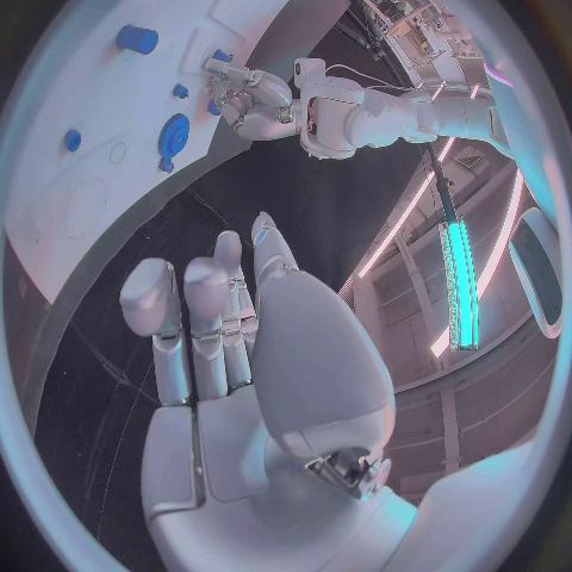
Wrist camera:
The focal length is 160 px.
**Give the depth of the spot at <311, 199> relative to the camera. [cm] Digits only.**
104

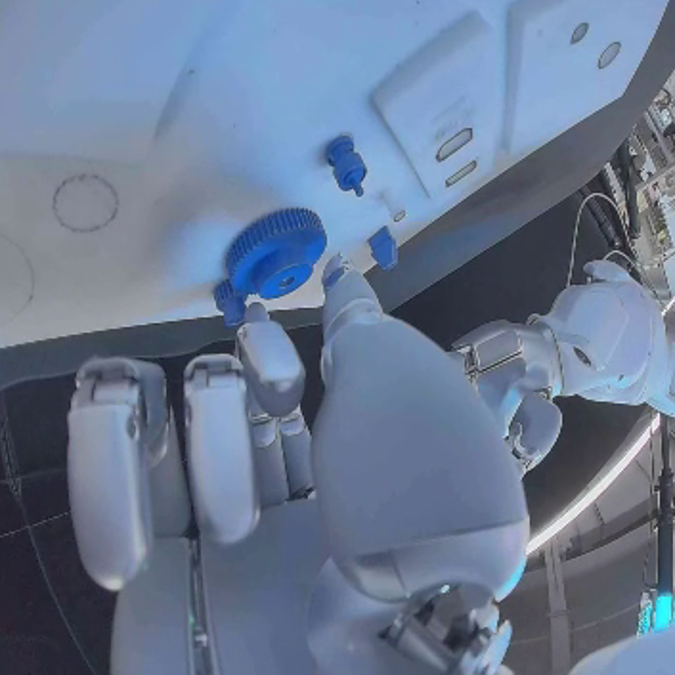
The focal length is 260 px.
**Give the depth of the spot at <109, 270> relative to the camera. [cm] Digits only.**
9

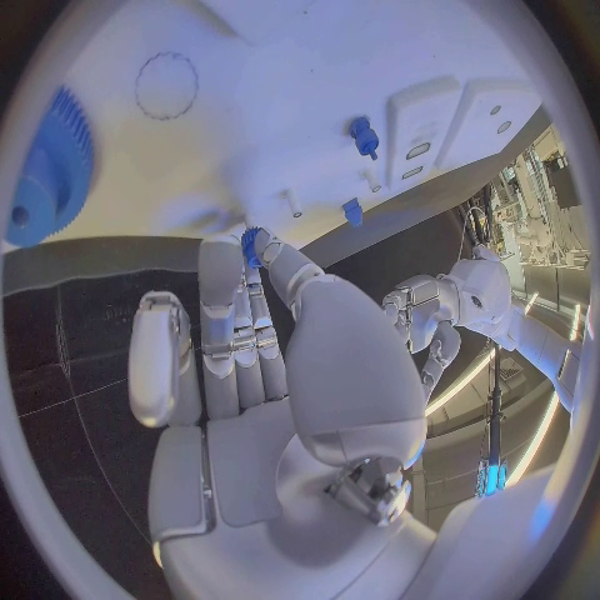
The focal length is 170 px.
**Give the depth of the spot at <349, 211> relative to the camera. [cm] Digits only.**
18

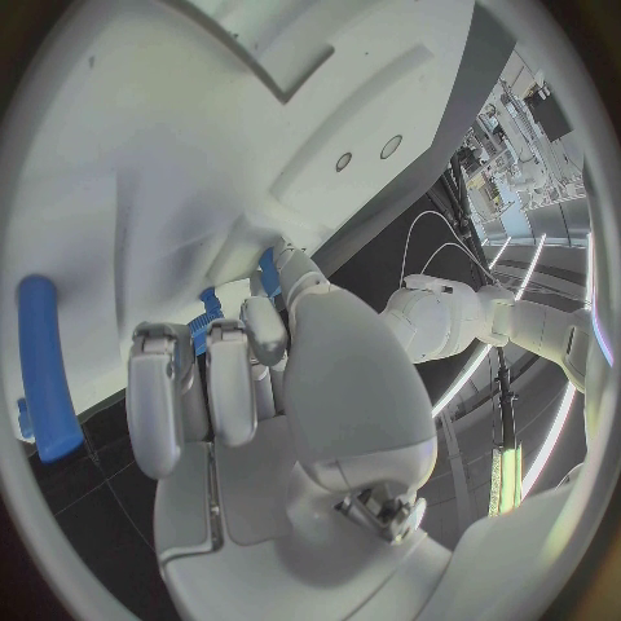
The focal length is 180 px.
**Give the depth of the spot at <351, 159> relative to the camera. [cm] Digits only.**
10

